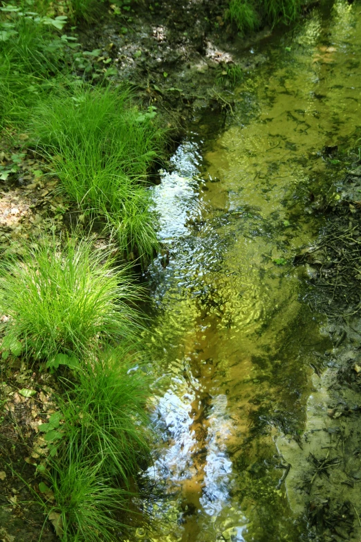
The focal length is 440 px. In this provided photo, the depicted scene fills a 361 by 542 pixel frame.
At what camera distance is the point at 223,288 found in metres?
3.66

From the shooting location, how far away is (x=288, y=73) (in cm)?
630

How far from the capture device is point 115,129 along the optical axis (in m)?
4.19

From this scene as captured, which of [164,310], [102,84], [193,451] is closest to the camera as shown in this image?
[193,451]

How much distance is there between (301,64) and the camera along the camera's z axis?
21.2ft

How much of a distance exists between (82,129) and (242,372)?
99.8 inches

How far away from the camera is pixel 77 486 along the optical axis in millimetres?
2232

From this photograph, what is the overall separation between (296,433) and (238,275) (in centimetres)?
146

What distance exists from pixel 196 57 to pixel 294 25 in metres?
2.32

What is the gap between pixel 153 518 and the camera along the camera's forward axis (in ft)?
7.91

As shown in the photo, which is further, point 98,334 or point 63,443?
point 98,334

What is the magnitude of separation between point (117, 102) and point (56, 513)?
366cm

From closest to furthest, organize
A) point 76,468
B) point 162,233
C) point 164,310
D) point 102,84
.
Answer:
point 76,468, point 164,310, point 162,233, point 102,84

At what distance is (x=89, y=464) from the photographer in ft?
7.93

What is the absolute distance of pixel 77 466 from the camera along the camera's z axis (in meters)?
2.33

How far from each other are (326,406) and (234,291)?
1.19 m

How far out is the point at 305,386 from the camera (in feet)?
9.55

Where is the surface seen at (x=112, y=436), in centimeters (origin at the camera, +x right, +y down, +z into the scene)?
(-38, 92, 246)

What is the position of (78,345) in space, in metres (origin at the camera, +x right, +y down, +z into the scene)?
(-0.62, 0.45, 2.69)

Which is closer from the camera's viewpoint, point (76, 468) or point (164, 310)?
point (76, 468)

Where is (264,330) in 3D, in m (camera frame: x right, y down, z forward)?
(0.63, 0.45, 3.32)

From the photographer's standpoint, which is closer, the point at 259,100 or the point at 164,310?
the point at 164,310

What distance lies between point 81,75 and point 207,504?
175 inches
